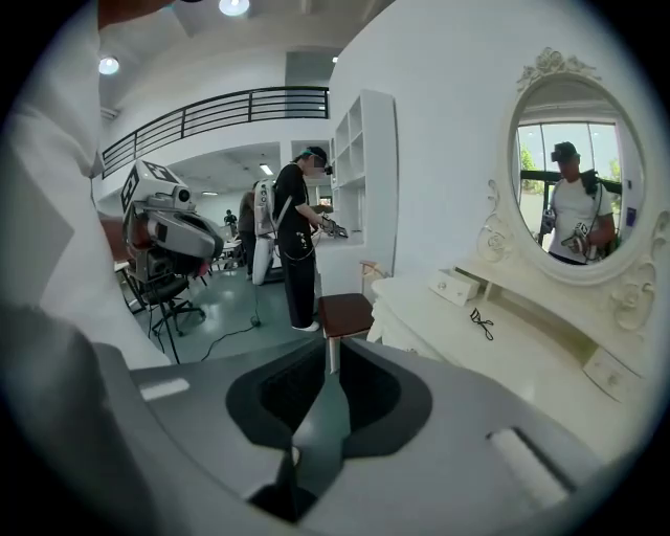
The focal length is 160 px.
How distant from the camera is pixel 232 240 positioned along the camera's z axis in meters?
3.644

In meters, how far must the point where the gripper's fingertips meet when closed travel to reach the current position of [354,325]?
0.913

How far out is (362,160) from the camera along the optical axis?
1232 mm

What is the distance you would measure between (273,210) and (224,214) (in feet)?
14.608

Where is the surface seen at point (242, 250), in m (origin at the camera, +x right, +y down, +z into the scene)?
(-2.194, -0.337, 3.447)

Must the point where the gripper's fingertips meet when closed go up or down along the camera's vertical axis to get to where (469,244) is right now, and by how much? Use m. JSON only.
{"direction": "up", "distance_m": 0.152}

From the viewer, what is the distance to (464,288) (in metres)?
0.441

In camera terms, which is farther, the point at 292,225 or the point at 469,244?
the point at 292,225

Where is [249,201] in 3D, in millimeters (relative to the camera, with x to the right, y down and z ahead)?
(-1264, -946, 2101)

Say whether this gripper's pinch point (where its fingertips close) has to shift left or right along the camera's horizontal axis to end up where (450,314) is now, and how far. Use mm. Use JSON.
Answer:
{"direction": "right", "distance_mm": 378}

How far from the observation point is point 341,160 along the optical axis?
5.053 ft

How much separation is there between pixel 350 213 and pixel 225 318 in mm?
1980

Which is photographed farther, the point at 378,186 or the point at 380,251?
the point at 380,251

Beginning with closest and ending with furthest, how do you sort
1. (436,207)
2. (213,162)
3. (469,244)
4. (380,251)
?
(469,244), (436,207), (380,251), (213,162)

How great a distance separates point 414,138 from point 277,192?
1037 millimetres

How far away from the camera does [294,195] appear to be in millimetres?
1105

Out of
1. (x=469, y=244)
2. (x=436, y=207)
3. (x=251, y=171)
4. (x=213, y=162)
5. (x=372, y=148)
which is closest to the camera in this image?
(x=469, y=244)

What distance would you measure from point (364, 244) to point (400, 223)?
0.324 metres

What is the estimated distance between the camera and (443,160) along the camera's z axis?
0.658m

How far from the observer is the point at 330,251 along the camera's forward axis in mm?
1133

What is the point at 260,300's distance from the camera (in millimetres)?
1994

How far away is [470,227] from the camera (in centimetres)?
60.3

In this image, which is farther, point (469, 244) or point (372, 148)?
point (372, 148)

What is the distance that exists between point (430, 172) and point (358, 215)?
1.146 metres

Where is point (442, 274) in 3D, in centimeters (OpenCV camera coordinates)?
(40.2, 3.7, 52.2)

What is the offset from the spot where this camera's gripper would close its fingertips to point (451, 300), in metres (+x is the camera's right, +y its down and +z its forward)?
(0.422, 0.075, 0.371)

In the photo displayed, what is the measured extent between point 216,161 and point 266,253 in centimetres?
342.5
